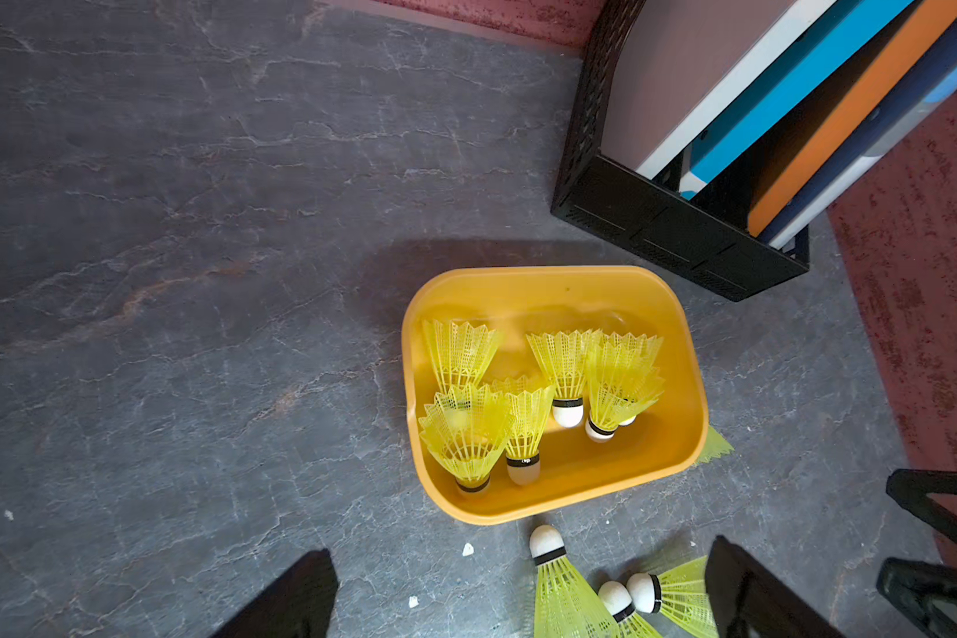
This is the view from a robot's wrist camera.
How far ahead along the tool axis is the orange-yellow storage box near [549, 289] from the TCP in meters?
0.258 m
How far ahead along the tool axis is the black file rack near [664, 229] from the TCP in meters?
0.332 m
Q: in the tool frame, how should the end effector translate to align with the black file rack near [664, 229] in meters?
right by 0.141 m, up by 0.009 m
